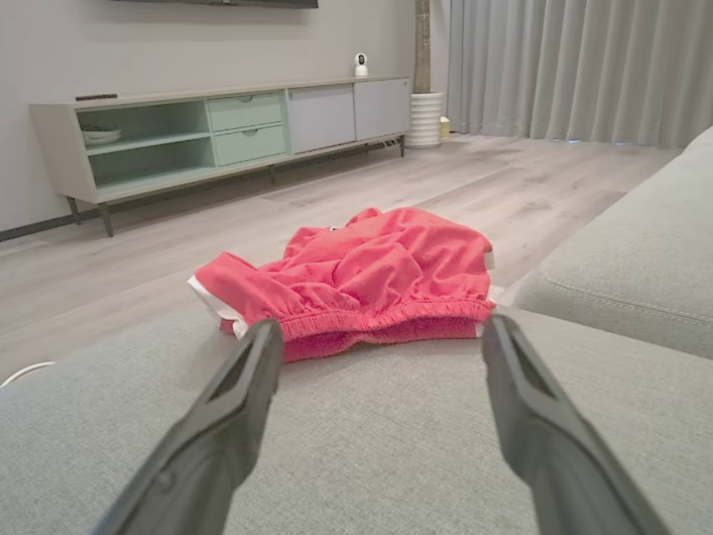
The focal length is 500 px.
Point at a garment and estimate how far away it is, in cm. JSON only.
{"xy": [380, 282], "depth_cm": 40.4}
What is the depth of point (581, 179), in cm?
253.3
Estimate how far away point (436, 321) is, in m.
0.395
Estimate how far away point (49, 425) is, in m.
0.340
